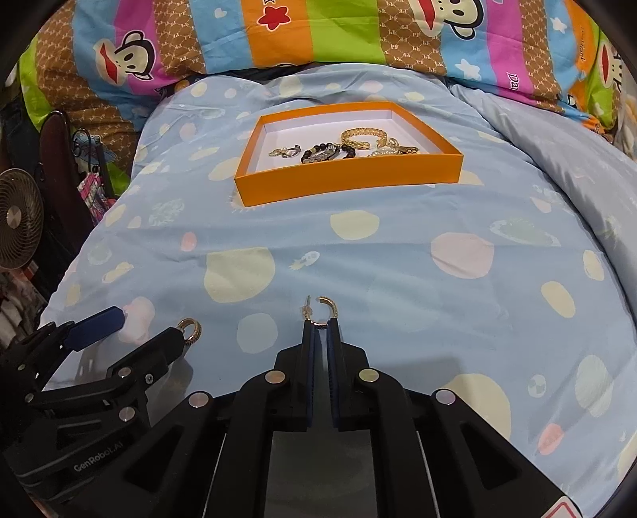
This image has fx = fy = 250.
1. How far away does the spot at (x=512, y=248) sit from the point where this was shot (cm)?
14.1
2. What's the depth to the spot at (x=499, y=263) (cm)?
13.6
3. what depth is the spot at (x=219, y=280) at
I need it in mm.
159
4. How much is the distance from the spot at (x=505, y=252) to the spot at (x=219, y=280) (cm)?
20.3
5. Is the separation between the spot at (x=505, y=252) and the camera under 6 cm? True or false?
False.
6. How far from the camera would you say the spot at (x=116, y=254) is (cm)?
20.6
